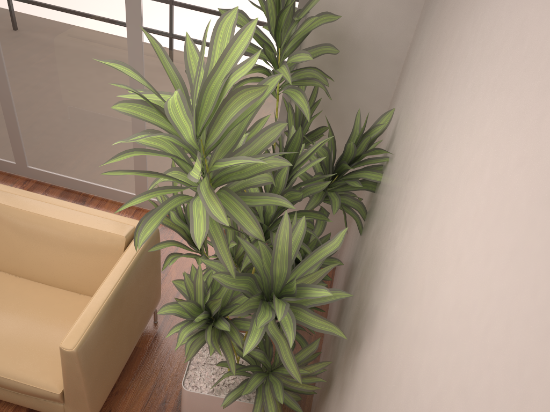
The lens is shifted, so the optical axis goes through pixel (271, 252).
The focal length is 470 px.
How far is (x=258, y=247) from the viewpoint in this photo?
2.06 metres

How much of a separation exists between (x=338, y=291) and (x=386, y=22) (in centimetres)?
167

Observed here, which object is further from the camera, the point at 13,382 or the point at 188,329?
the point at 13,382

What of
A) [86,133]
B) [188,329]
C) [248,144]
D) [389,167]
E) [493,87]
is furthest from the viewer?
[86,133]

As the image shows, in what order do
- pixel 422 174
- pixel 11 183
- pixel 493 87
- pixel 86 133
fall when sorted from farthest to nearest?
1. pixel 11 183
2. pixel 86 133
3. pixel 422 174
4. pixel 493 87

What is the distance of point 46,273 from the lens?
2557mm

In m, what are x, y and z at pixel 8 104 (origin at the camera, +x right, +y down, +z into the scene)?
(-1.92, -1.08, 3.47)

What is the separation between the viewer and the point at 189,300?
1.79 metres

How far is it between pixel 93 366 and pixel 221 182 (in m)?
1.12

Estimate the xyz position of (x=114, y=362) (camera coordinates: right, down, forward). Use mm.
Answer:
(-794, 557, 2391)

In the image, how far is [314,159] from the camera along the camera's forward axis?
2491 millimetres

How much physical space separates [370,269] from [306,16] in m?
1.59

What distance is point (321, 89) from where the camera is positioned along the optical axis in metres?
2.90

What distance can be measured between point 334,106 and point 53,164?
2275mm

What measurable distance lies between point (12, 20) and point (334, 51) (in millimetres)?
2128

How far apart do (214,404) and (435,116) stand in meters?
1.75

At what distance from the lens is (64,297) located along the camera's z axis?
2.58 meters

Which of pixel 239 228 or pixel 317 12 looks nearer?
pixel 317 12

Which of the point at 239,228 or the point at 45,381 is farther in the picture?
the point at 239,228

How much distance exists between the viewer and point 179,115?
1.27m

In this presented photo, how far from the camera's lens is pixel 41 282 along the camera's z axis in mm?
2623

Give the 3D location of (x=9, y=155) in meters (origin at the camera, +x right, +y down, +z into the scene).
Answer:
(-2.09, -0.77, 3.79)

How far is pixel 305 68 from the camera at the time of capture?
7.44ft
